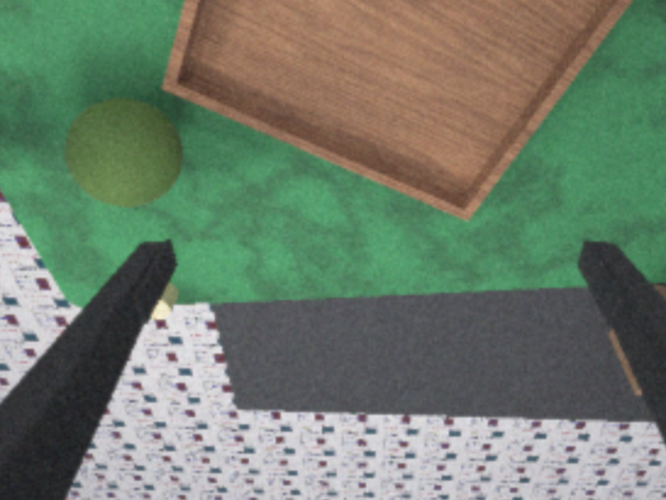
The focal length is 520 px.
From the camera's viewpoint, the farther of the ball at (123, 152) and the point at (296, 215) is the point at (296, 215).
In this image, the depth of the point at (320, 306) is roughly 45.1 cm.
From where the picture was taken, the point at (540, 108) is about 30.2 cm away.
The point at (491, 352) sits 47.1 cm from the camera.
